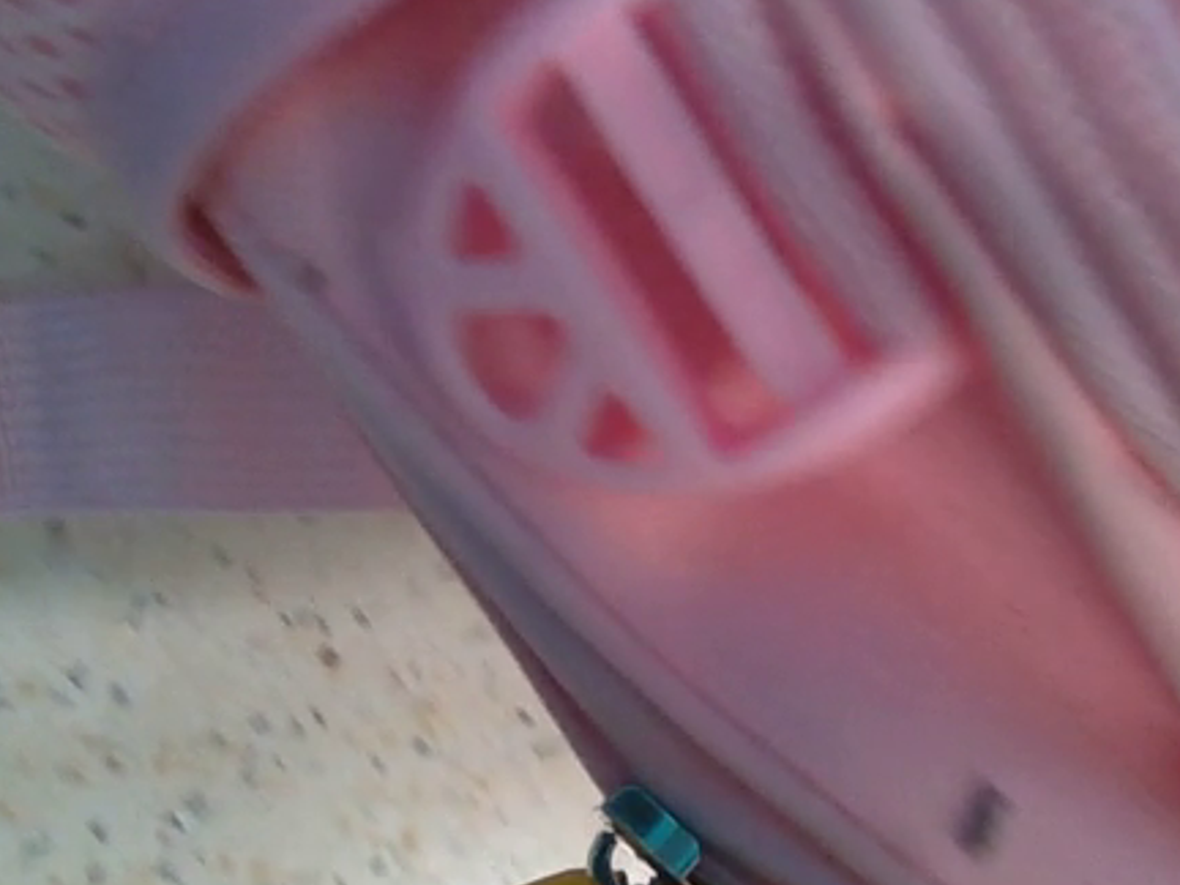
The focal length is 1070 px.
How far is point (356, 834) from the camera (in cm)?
14.5
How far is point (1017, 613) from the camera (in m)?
0.07
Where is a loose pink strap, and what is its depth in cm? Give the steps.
Position in the image: (75, 405)
Edge pixels: (101, 287), (105, 511)
Apparent size = √((105 − 101)² + (511 − 287)²) = 224 px
True size ≈ 2.7 cm
Depth = focal length × true size / apparent size = 1070 × 2.7 / 224 = 12.9 cm
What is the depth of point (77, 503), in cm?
13.1
